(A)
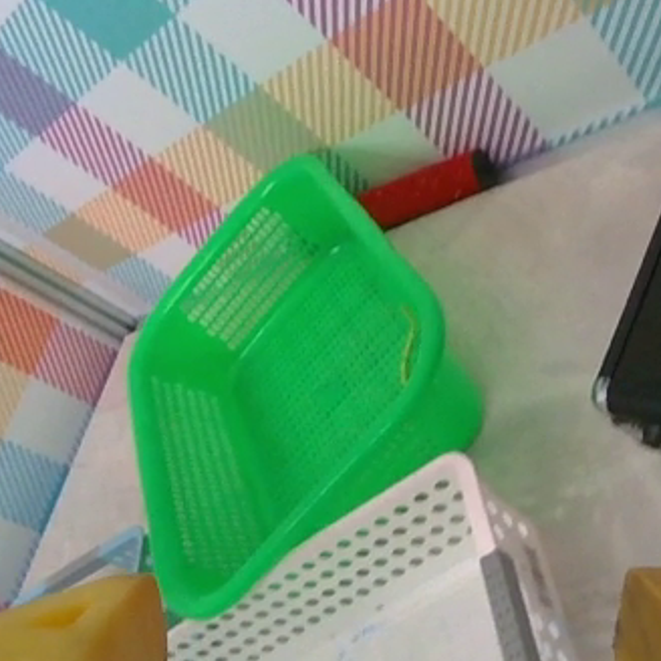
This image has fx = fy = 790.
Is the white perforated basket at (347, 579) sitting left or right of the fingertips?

left

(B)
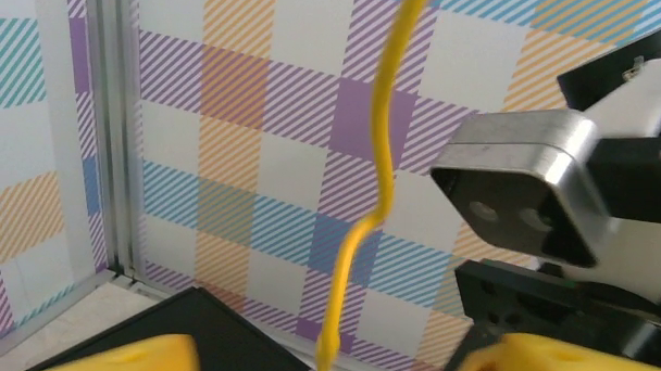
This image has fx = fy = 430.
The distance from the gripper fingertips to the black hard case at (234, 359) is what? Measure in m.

0.390 meters

